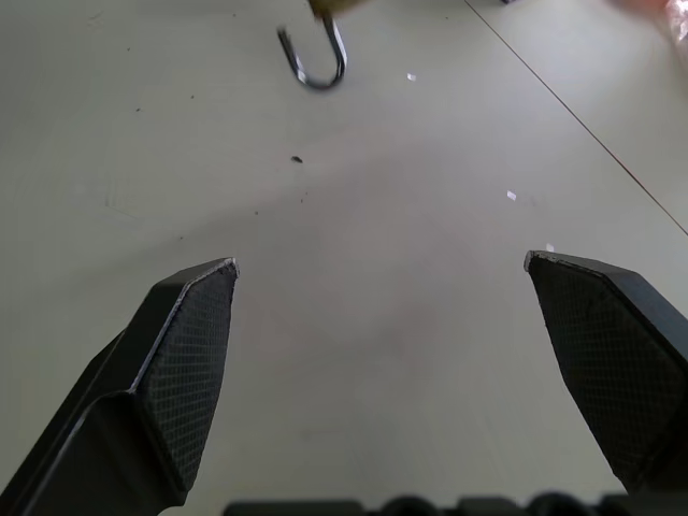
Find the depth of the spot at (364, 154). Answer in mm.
214 millimeters.
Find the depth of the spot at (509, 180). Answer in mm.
229 millimeters.
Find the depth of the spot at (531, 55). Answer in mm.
292 millimeters.
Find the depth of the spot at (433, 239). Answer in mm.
193 millimeters.
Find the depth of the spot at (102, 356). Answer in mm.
63 millimeters.
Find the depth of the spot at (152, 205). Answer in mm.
174 millimeters.
